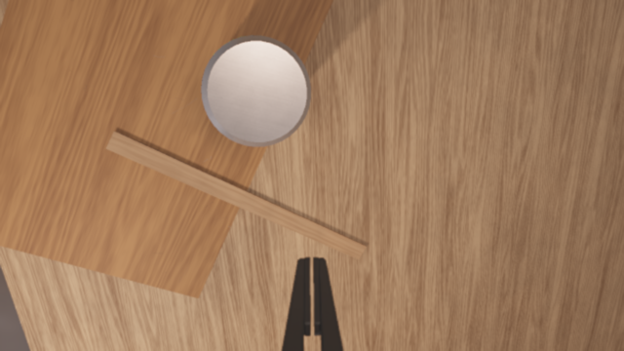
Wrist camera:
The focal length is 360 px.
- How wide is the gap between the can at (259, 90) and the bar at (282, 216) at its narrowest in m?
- roughly 0.06m
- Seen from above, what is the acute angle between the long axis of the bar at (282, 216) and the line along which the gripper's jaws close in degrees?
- roughly 31 degrees
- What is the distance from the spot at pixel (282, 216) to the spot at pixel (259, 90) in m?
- roughly 0.18m
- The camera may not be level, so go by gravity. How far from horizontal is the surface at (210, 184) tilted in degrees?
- roughly 0 degrees
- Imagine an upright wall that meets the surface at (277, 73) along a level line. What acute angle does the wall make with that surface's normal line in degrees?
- roughly 0 degrees
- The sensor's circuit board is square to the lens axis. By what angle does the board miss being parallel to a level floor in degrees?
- roughly 21 degrees
